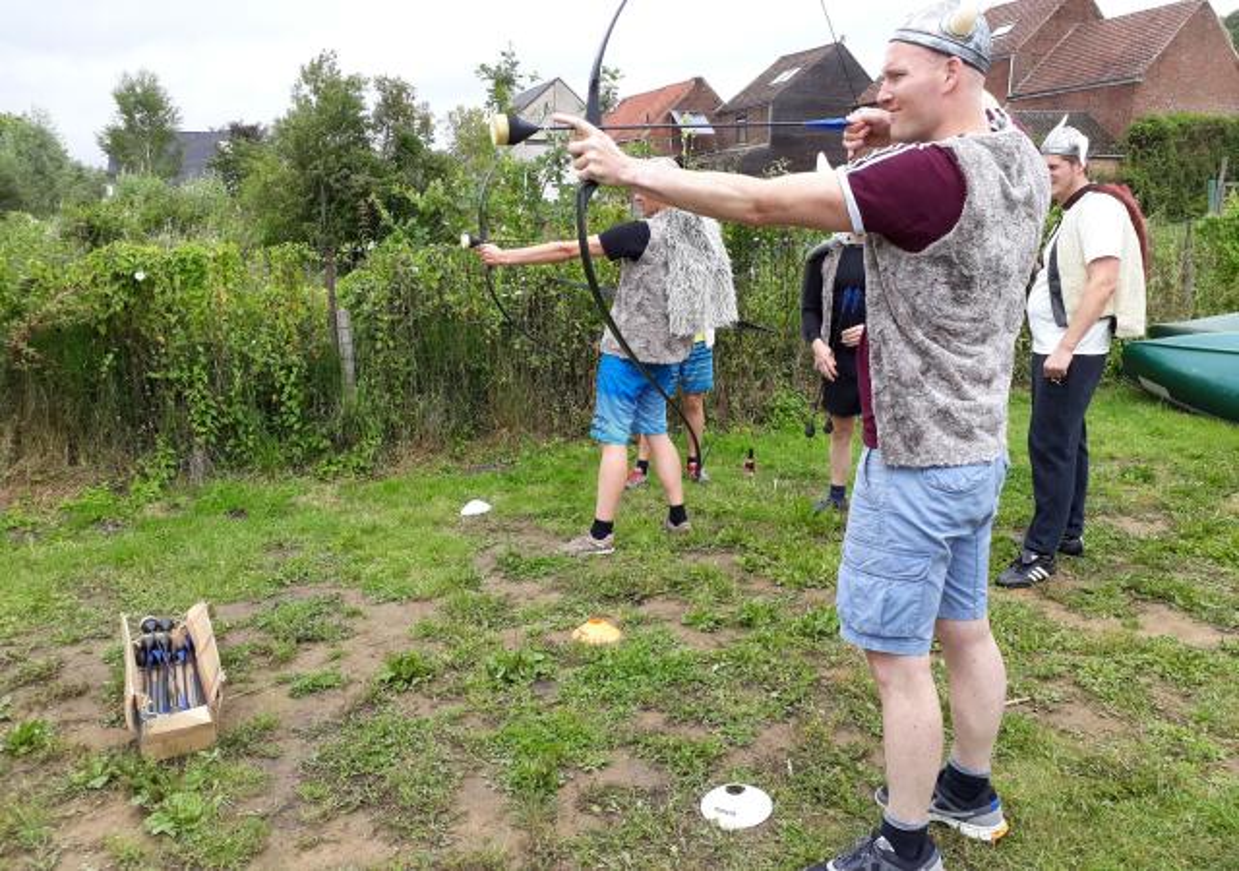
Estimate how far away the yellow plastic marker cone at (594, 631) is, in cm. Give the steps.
Edge pixels: (571, 634), (622, 634)
True size ≈ 19.8 cm
Size in pixels = 622 - 571 = 51 px
Focal length ≈ 930 px
Distance from the camera = focal length × true size / size in pixels = 930 × 19.8 / 51 = 361.1 cm
